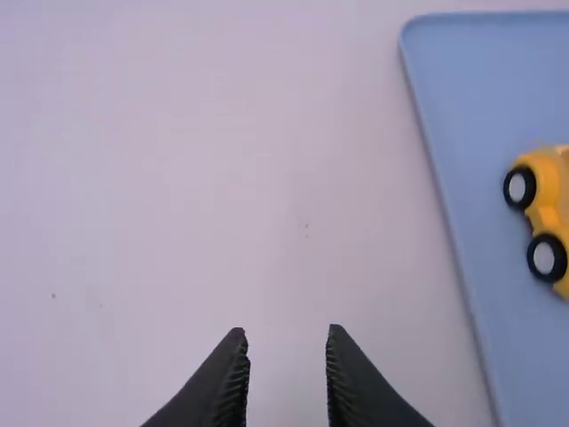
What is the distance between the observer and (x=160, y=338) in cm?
20.3

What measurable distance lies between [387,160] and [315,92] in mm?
90

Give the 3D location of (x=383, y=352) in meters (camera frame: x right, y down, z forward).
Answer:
(0.056, 0.077, 0.197)

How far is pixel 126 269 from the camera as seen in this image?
224mm

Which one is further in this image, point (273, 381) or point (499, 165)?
point (499, 165)

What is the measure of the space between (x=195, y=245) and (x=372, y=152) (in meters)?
0.148

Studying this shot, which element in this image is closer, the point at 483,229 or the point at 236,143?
the point at 483,229

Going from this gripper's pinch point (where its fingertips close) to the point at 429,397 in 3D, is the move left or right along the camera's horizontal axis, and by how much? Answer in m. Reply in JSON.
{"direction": "right", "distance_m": 0.077}

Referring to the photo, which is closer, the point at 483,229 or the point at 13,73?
the point at 483,229

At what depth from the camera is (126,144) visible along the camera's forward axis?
0.274 m

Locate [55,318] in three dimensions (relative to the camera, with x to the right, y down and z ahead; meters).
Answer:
(-0.140, 0.061, 0.210)

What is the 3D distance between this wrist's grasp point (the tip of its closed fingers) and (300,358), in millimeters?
111

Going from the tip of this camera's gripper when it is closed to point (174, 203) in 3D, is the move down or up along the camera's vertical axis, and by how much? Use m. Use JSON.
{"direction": "up", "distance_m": 0.045}

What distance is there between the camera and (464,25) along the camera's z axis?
329 millimetres

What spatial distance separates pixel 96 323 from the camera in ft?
0.682

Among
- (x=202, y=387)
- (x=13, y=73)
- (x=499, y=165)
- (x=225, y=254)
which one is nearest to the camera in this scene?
(x=202, y=387)

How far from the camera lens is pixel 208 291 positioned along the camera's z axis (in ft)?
0.709

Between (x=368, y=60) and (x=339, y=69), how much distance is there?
0.031 meters

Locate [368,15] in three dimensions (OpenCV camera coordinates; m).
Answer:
(0.084, -0.206, 0.352)

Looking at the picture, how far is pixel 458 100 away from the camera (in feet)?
0.943

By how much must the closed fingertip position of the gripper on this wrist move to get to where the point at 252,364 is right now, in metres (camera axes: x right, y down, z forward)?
(-0.019, 0.048, 0.101)

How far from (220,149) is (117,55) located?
0.521 ft

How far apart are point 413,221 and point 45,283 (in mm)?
244

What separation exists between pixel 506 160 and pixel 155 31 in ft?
1.110

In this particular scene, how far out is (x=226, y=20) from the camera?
35.2 cm

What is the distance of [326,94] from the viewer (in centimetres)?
29.8

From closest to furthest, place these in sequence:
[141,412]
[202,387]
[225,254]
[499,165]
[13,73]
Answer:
[202,387]
[141,412]
[225,254]
[499,165]
[13,73]
